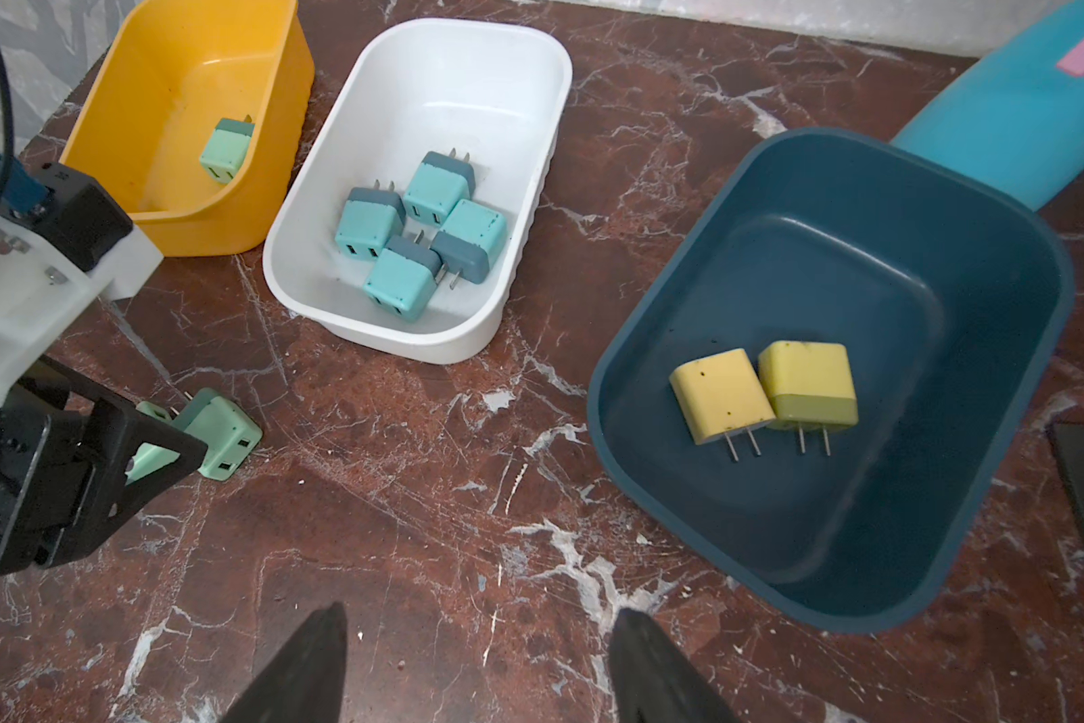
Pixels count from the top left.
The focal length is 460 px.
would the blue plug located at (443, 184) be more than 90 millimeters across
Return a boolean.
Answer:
False
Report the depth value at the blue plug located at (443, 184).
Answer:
The blue plug located at (443, 184) sits 343 millimeters from the camera.
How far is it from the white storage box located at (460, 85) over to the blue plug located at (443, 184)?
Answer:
Straight-line distance, the white storage box located at (460, 85) to the blue plug located at (443, 184): 104 millimeters.
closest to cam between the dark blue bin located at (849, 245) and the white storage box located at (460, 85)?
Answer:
Comparing the dark blue bin located at (849, 245) and the white storage box located at (460, 85), the smaller distance from the camera belongs to the dark blue bin.
